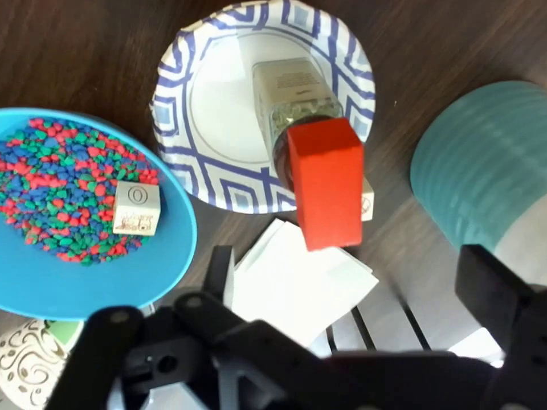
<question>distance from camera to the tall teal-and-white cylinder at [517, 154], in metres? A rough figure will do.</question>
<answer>0.27 metres</answer>
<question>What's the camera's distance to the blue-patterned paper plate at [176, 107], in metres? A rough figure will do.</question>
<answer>0.28 metres</answer>
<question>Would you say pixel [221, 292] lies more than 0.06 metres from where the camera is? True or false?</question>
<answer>true</answer>
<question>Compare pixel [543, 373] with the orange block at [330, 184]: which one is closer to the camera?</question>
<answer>pixel [543, 373]</answer>
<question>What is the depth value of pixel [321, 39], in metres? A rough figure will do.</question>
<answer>0.26 metres</answer>
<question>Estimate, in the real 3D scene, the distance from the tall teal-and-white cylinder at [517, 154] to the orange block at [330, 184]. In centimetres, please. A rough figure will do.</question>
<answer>15 centimetres</answer>
